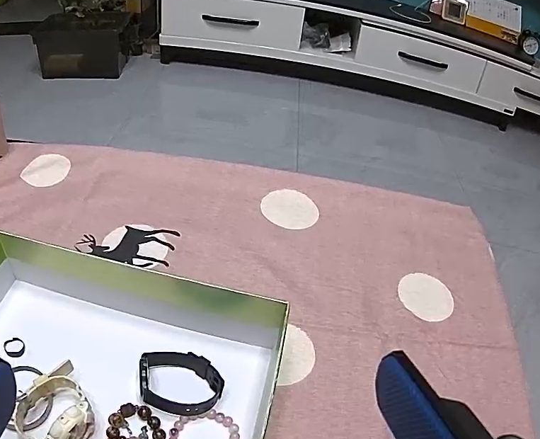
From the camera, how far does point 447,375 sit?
0.393m

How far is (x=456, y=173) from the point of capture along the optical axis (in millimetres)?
1541

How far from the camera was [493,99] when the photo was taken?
1787 millimetres

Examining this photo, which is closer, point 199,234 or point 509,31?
point 199,234

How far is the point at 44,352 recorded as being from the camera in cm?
34.0

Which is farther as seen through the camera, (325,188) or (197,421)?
(325,188)

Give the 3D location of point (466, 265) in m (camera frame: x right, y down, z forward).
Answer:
(0.251, 0.056, 0.513)

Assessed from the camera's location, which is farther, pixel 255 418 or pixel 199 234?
pixel 199 234

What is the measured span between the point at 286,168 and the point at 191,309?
1047 millimetres

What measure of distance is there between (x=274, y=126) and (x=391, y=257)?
112.1cm

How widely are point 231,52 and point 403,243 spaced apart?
149.5cm

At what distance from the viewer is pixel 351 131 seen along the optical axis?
161.2 cm

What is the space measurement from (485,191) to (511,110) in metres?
0.622

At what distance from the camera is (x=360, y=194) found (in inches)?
22.88

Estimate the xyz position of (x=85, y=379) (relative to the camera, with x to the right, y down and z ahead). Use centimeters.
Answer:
(-15.4, 13.7, 33.0)

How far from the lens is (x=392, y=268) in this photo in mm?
492

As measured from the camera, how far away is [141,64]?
5.925ft
